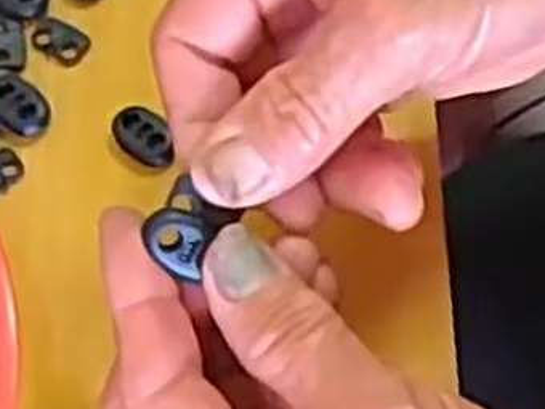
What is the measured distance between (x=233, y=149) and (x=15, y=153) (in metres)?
0.12

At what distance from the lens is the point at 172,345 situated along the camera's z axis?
281 millimetres

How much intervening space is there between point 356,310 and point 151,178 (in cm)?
7.4

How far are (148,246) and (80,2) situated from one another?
0.466 ft

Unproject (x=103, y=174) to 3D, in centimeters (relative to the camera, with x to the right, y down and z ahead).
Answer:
(-5.1, -0.9, 38.0)

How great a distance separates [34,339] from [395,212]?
4.92 inches

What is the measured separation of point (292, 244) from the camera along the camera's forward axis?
0.30 m

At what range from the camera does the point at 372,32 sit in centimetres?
27.1

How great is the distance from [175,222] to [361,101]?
0.05 meters

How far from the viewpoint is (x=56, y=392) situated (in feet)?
1.16

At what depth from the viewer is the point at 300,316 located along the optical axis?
0.28 m

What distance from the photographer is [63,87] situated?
15.46 inches

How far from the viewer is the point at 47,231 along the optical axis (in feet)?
1.23

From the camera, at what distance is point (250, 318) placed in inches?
11.13

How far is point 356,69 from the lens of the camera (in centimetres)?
27.5

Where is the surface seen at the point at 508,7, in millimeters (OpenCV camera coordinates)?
(53, -44, 278)

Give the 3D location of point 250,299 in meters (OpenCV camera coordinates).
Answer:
(-0.005, 0.022, 0.285)
